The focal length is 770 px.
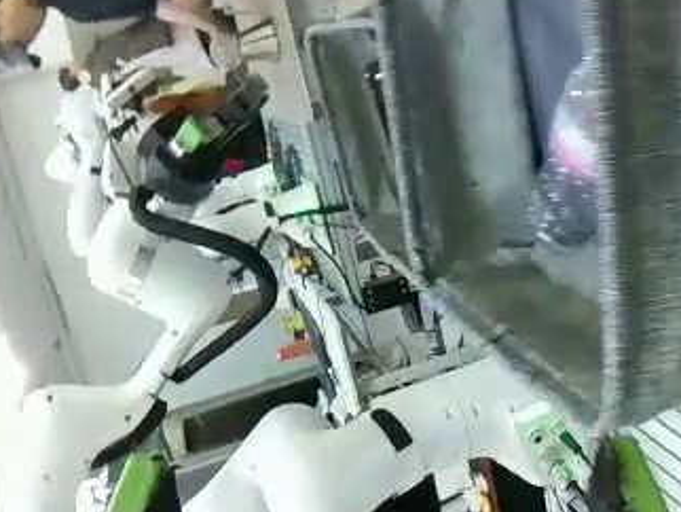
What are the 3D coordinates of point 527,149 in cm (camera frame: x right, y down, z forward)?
(12.6, -7.2, 50.4)

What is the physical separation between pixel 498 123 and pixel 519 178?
0.133 feet

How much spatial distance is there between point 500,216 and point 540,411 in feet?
1.349

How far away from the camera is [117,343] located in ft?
17.920

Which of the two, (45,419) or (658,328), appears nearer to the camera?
(658,328)

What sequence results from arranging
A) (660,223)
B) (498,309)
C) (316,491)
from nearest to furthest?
(660,223)
(498,309)
(316,491)

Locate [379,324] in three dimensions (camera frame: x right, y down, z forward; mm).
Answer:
(121, 214, 2379)

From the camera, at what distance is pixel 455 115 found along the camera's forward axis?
1.710ft

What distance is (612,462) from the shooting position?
0.415 feet

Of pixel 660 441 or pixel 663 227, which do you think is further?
pixel 660 441

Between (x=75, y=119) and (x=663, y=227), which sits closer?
(x=663, y=227)

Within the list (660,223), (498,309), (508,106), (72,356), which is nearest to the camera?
(660,223)

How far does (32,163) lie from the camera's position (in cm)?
524.2

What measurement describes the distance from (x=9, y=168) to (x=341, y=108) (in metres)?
5.029

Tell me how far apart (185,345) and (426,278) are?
0.468 metres

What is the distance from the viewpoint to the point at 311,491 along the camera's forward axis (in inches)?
32.45

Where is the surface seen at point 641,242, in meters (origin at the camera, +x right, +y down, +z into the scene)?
(0.103, -0.005, 0.249)

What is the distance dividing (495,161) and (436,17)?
0.107 metres

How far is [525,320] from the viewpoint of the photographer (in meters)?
0.421

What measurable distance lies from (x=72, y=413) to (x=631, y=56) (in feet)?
2.602

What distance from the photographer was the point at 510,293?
0.462 metres

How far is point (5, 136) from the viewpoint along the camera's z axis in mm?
5192

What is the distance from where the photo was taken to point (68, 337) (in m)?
5.413
